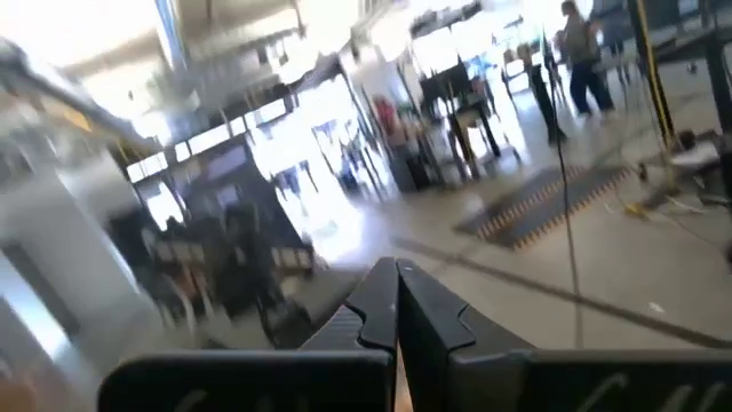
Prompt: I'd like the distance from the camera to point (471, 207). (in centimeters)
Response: 375.9 centimeters.

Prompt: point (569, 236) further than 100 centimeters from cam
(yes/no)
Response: Yes.

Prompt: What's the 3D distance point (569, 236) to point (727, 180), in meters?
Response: 0.883 meters.

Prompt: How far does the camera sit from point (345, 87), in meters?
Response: 4.821 meters.

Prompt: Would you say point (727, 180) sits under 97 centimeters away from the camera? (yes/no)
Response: No.

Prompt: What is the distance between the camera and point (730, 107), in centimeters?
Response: 211.6 centimeters.

